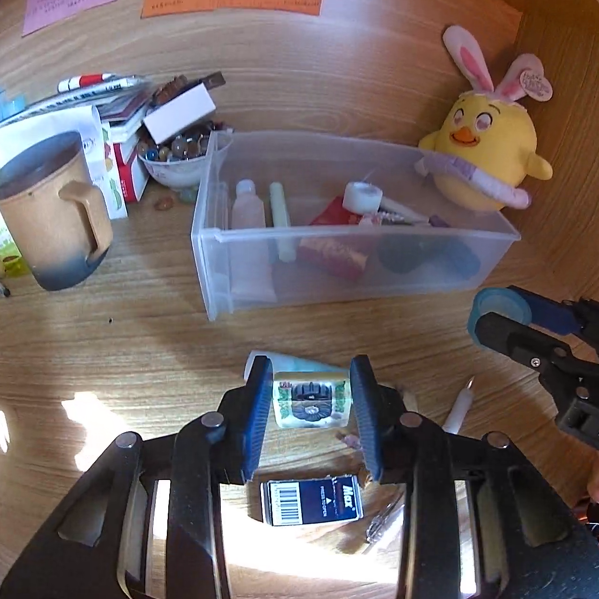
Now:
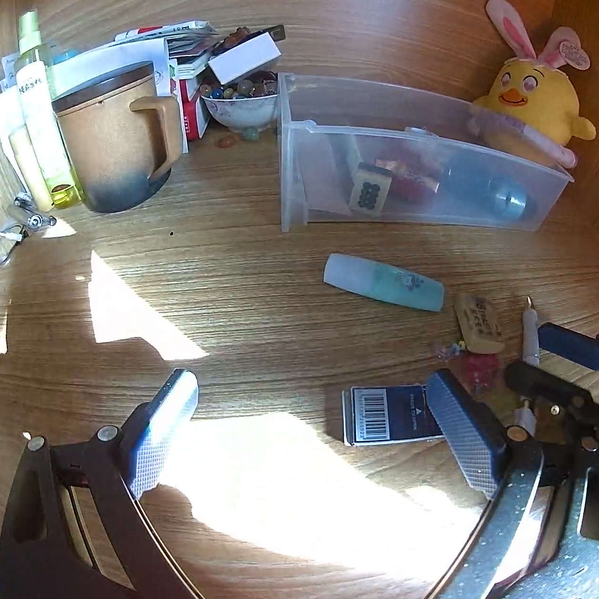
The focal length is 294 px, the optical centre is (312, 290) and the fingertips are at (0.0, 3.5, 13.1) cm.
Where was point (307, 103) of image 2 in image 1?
[242, 165]
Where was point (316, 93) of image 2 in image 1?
[251, 154]
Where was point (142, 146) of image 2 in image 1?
[76, 231]
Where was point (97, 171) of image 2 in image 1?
[36, 258]
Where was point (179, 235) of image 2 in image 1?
[117, 323]
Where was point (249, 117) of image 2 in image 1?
[184, 179]
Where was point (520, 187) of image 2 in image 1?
[459, 254]
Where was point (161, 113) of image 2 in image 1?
[86, 206]
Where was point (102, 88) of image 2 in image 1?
[30, 180]
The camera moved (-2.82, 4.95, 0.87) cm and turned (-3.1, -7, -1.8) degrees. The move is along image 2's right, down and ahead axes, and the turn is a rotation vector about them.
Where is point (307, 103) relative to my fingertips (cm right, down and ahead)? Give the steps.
Match in image 1: (242, 165)
Lens distortion: too large to triangulate
Depth by eye ≈ 26.4 cm
Right of the camera ≈ -0.5 cm
Down from the camera ≈ -19.6 cm
From the fingertips = (right, down, depth) - fingertips = (-0.5, -19.6, 26.4) - (0.0, 3.5, 13.1) = (-0.5, -23.1, 13.3) cm
Between the fingers? no
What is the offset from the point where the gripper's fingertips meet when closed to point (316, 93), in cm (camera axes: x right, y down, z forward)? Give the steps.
Match in image 1: (251, 154)
Lens distortion: too large to triangulate
Depth by eye ≈ 25.5 cm
Right of the camera ≈ 0.4 cm
Down from the camera ≈ -20.4 cm
From the fingertips = (right, down, depth) - fingertips = (0.4, -20.4, 25.5) - (0.0, 3.5, 13.1) = (0.4, -23.9, 12.4) cm
Between the fingers? no
